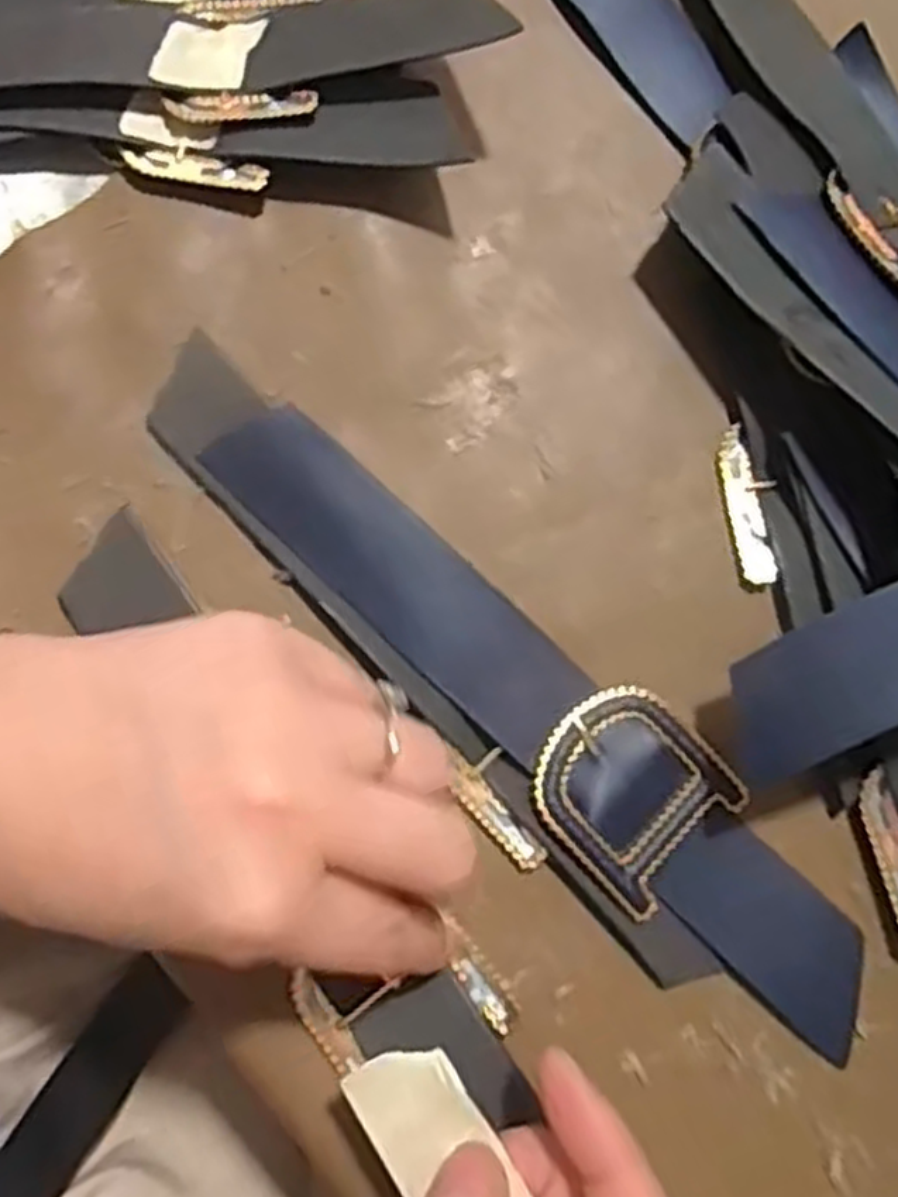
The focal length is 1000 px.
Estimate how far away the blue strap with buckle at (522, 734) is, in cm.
27.9
